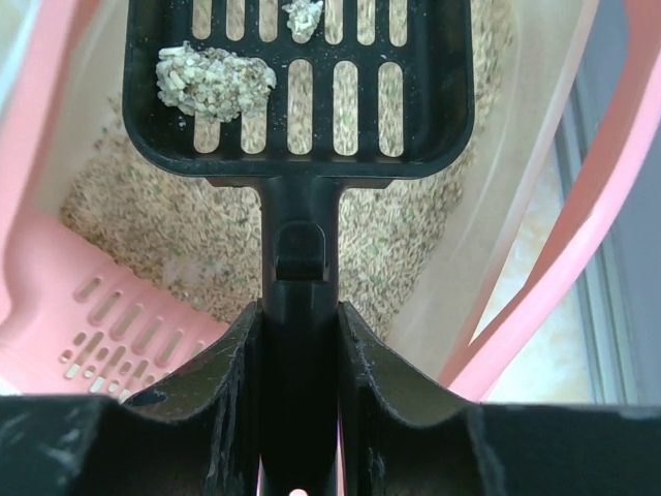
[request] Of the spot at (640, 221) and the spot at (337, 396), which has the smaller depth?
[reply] The spot at (337, 396).
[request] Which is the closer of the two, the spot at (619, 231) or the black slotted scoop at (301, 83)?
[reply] The black slotted scoop at (301, 83).
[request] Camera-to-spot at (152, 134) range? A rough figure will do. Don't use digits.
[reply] Five inches.
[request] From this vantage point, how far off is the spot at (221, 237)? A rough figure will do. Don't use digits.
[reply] Twelve inches.
